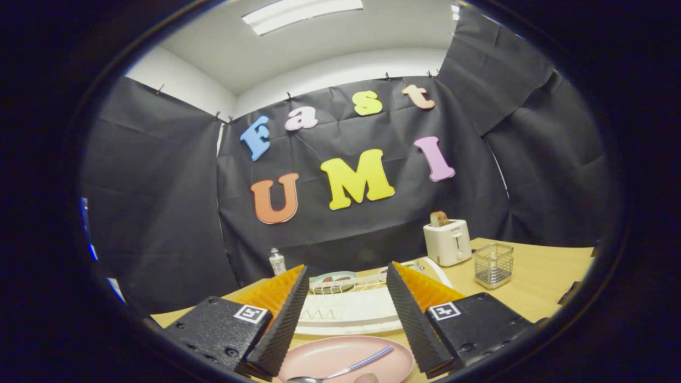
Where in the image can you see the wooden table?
(541,274)

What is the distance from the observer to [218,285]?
715 mm

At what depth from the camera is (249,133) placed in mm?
1156

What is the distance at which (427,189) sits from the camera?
0.878m

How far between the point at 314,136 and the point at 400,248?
34.84 inches

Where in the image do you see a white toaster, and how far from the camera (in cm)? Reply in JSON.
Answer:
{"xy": [448, 242], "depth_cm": 48.9}

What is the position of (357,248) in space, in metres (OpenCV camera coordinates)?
(0.081, 0.328, 0.848)

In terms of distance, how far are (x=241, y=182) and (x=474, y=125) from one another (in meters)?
1.644

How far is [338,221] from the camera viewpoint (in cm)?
90.8

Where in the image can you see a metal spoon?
(342, 371)

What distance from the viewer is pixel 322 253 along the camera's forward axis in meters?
0.865

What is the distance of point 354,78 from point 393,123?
72.3cm

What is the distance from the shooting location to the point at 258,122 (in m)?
1.172

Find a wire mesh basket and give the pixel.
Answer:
[494,264]

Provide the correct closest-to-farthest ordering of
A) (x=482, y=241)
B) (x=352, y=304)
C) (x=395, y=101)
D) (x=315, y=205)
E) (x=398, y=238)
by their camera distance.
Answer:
(x=352, y=304), (x=482, y=241), (x=398, y=238), (x=315, y=205), (x=395, y=101)

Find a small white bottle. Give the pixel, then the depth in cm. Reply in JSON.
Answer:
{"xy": [276, 262], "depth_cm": 60.9}

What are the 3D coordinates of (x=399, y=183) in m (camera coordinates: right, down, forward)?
(0.314, -0.051, 0.923)

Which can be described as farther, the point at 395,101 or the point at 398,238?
the point at 395,101

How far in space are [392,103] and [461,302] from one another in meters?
1.311

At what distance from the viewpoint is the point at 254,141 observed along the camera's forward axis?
44.28 inches

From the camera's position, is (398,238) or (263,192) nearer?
(398,238)

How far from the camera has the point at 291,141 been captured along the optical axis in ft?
3.535

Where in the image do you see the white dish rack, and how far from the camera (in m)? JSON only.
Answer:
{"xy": [348, 313], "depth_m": 0.317}
